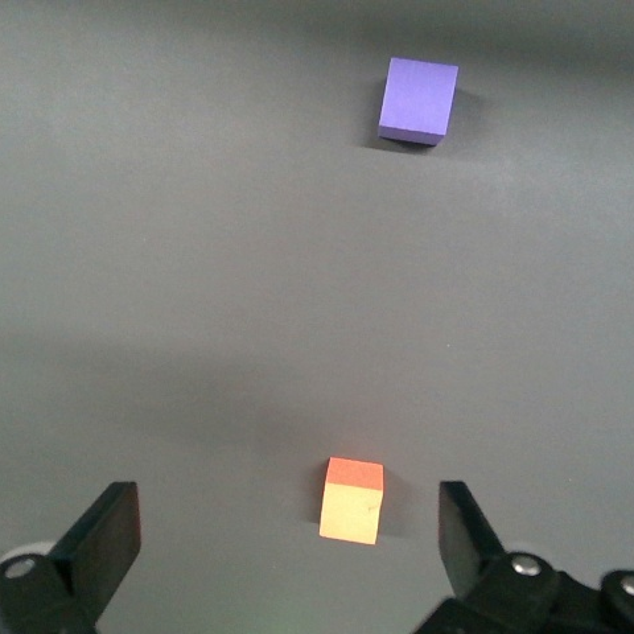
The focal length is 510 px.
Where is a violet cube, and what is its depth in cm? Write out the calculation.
Location: (419, 86)
Edge pixels: (385, 96), (451, 107)
Apparent span = √((451 - 385)² + (107 - 96)²) = 67 px
Real span ≈ 6.0 cm
Distance = focal length · real span / apparent span = 510 · 6.0 / 67 = 45.7 cm
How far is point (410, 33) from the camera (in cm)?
50.0
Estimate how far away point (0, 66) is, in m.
0.552
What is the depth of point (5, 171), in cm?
56.9
